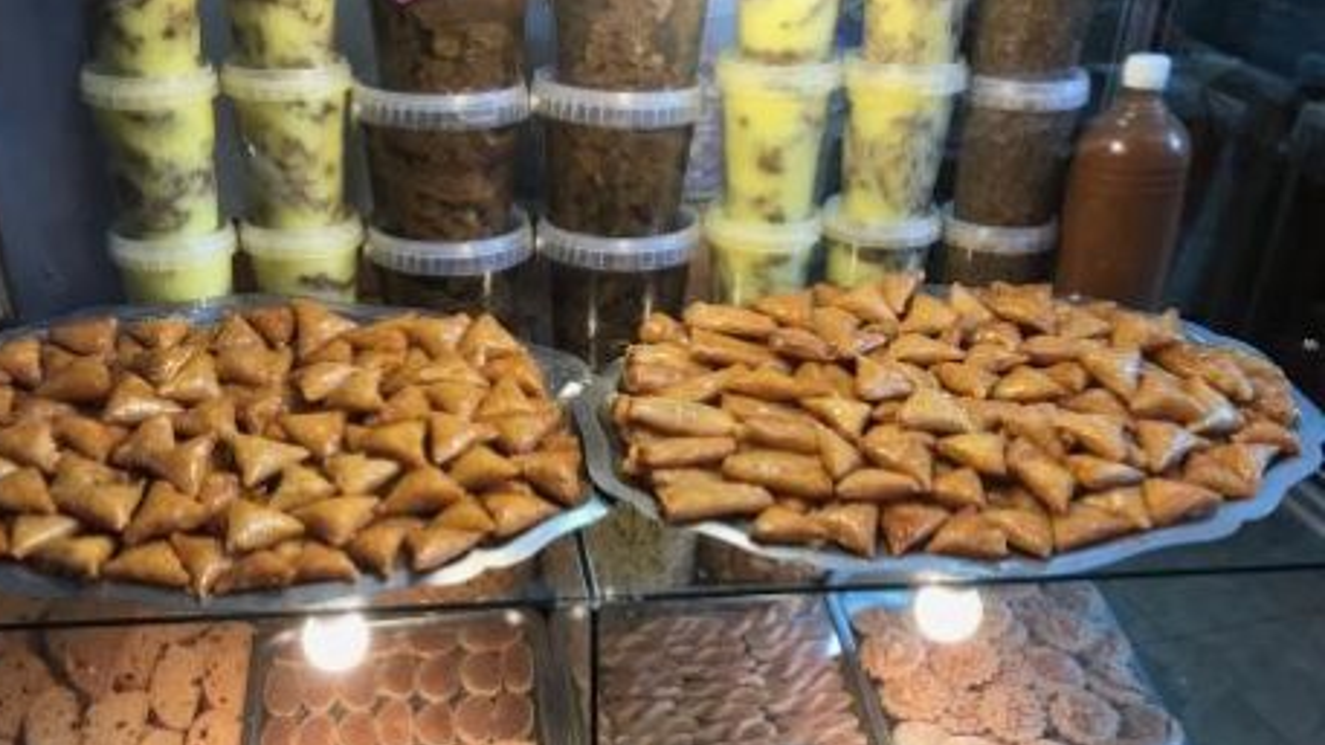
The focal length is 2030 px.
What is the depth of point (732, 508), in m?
1.244
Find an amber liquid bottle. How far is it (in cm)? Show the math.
Pixel: (1126, 192)
Edge pixels: (1106, 297), (1152, 53)
Size in the image = √((1152 − 1106)² + (297 − 53)²) = 248 px
Actual size ≈ 17.9 cm
Distance from the camera = focal length × actual size ÷ size in the image = 2030 × 17.9 ÷ 248 = 146.5 cm
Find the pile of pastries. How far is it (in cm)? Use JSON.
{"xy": [230, 444], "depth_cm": 128.2}
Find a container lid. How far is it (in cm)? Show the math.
Pixel: (442, 108)
Edge pixels: (352, 105), (529, 108)
Size in the image = √((529 − 352)² + (108 − 105)²) = 177 px
Actual size ≈ 12.3 cm
Distance from the camera = focal length × actual size ÷ size in the image = 2030 × 12.3 ÷ 177 = 141.1 cm
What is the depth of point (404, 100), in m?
1.408
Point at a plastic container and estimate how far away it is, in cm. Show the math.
Pixel: (442, 160)
Edge pixels: (366, 155), (511, 163)
Size in the image = √((511 − 366)² + (163 − 155)²) = 145 px
Actual size ≈ 10.3 cm
Distance from the camera = focal length × actual size ÷ size in the image = 2030 × 10.3 ÷ 145 = 144.2 cm
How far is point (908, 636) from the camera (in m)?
1.518
